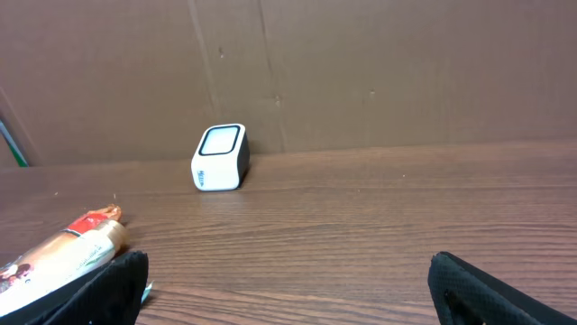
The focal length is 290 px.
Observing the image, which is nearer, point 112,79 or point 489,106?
point 489,106

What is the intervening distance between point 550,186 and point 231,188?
0.488 m

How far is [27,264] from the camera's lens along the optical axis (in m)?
0.367

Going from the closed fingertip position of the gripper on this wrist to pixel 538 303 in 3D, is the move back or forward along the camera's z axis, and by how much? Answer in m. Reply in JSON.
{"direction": "back", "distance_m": 0.033}

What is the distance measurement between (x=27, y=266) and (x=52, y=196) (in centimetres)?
34.0

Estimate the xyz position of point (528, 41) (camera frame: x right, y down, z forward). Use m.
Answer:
(0.398, -0.197, 0.475)

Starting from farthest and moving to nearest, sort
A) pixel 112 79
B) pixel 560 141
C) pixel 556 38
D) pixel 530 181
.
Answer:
pixel 112 79, pixel 560 141, pixel 556 38, pixel 530 181

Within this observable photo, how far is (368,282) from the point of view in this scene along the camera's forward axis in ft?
1.016

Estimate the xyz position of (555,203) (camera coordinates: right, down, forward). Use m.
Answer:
(0.349, 0.055, 0.374)

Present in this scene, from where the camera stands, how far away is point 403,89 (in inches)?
21.76

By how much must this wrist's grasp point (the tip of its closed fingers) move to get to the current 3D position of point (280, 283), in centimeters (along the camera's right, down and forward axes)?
(-0.5, 10.2, 23.0)

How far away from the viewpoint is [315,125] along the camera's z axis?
2.048 ft

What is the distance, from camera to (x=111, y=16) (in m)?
0.624

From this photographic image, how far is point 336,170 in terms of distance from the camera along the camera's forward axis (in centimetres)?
54.7

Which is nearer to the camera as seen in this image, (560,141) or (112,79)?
(560,141)

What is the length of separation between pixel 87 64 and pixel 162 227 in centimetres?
49.5

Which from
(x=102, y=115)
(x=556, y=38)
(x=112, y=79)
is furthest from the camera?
(x=102, y=115)

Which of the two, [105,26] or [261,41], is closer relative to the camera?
[261,41]

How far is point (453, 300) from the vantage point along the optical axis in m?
0.082

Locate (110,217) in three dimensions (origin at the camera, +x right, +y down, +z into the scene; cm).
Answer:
(-27.4, 8.7, 45.4)

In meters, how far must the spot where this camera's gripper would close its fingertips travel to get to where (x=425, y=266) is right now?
0.279

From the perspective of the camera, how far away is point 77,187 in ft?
2.166

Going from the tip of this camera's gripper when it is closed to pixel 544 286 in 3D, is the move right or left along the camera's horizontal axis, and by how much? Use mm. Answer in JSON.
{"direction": "right", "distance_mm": 245}

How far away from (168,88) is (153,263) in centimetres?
42.3

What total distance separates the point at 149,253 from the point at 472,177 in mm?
499

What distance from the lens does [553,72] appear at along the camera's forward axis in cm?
48.6

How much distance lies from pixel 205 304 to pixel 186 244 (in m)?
0.119
